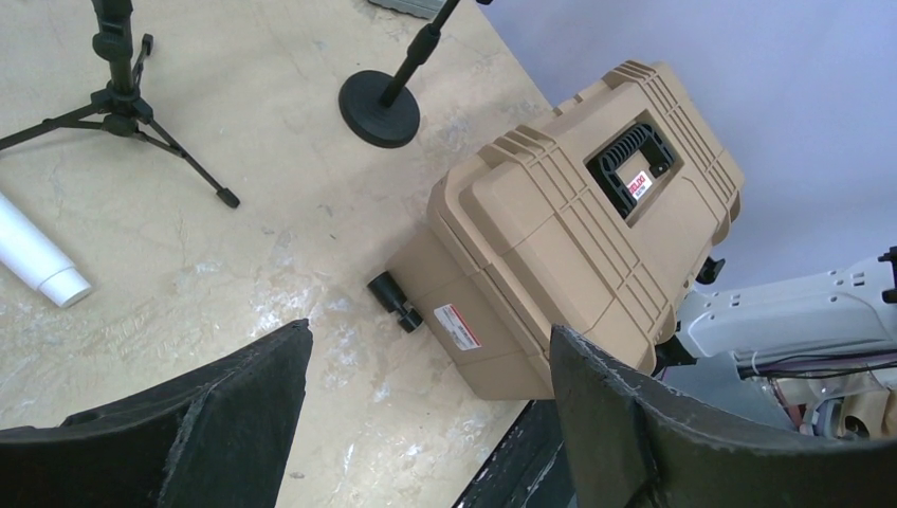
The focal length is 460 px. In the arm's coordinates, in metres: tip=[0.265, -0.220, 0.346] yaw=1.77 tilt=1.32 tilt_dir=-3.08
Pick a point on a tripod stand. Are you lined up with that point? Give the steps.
Tripod stand: pixel (116, 103)
Going straight down, the gripper lands at: (266, 419)
Offset right in the image ≈ -0.170 m
Offset up in the image ≈ 0.232 m
Image right, in the arm's axes = (cos(yaw), sin(yaw)) = (cos(1.77), sin(1.77)) = (-0.198, 0.980)
Image up, in the arm's axes = (-sin(yaw), cos(yaw)) = (-0.980, -0.198)
Move = offset right * image right + offset up * image up = -0.170 * (-0.198, 0.980) + 0.232 * (-0.980, -0.198) = (-0.194, -0.213) m
New position = tip + move = (0.265, -0.220) + (-0.194, -0.213) = (0.071, -0.433) m
Length of the move = sqrt((-0.194)^2 + (-0.213)^2) = 0.288 m
Lined up (within 0.02 m)? 0.288 >= 0.02, so no
